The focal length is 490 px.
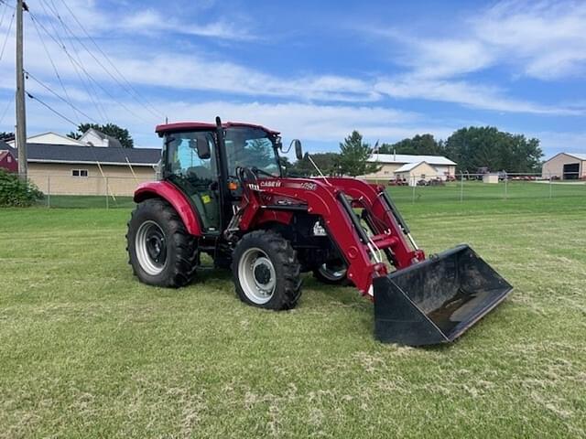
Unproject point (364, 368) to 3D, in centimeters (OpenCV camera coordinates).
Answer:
(54, 111, 370)

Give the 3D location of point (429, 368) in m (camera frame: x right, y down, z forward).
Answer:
(1.02, 1.11, 3.68)

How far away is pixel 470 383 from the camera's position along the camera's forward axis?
11.3ft

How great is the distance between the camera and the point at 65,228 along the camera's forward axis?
512 inches

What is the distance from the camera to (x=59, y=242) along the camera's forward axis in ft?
33.1

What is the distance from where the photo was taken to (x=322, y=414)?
3043 mm

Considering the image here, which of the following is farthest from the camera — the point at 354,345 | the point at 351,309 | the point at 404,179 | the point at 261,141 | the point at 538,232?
the point at 404,179

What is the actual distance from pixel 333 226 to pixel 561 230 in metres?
9.02

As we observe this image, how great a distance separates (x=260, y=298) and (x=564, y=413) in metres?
3.10

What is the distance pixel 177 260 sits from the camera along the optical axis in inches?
237

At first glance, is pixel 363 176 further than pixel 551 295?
Yes

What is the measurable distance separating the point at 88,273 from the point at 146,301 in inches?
79.5

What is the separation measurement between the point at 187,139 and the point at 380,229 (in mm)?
2644

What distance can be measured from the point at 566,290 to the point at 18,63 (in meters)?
21.0

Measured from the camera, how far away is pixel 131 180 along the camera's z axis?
3083cm

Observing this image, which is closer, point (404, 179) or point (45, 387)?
point (45, 387)

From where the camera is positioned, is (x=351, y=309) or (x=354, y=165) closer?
(x=351, y=309)

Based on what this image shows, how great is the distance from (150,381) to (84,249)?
653cm

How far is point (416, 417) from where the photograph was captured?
3000 mm

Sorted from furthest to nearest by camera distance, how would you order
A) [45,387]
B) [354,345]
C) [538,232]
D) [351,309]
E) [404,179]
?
[404,179], [538,232], [351,309], [354,345], [45,387]

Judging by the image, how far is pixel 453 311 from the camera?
475 centimetres

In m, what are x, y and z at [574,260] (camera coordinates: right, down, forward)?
(4.43, 0.64, 7.78)

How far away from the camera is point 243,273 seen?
5.41 metres
